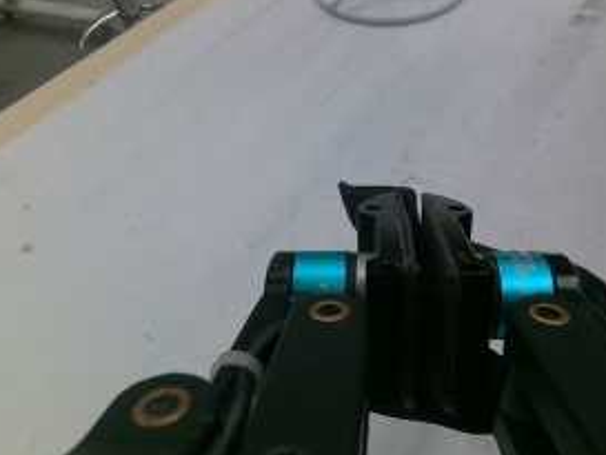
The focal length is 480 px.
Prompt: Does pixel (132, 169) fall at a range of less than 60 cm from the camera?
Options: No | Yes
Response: Yes

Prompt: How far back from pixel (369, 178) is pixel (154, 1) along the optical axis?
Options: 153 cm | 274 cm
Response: 153 cm

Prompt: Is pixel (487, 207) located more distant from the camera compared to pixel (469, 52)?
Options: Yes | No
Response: No

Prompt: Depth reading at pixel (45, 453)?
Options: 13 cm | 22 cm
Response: 22 cm

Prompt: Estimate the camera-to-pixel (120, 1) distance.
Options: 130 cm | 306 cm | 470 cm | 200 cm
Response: 130 cm

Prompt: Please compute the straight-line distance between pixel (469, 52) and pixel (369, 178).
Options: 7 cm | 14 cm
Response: 14 cm

